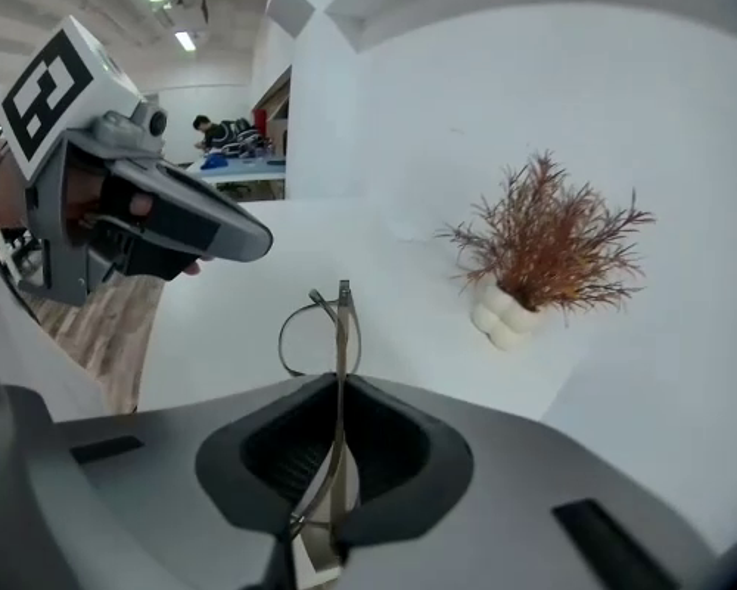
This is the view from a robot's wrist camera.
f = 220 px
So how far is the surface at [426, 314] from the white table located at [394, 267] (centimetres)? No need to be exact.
I'd say 13 cm.
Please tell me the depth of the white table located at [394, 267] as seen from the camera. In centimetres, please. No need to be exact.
Estimated at 45 cm.
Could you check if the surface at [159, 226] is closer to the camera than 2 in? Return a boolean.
False
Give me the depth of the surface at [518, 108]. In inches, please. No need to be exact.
Looks like 11 in.
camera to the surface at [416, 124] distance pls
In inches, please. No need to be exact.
It's roughly 19 in from the lens.
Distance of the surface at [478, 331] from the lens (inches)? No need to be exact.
About 14 in.
